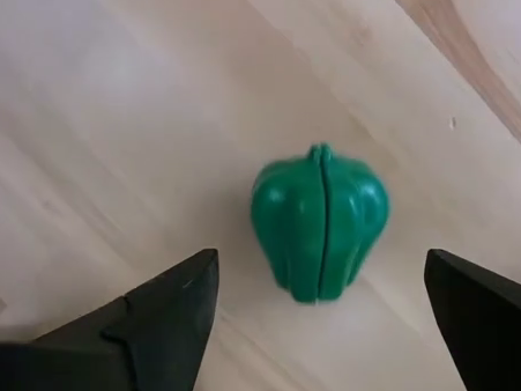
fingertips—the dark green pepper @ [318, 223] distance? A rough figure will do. 17 mm.
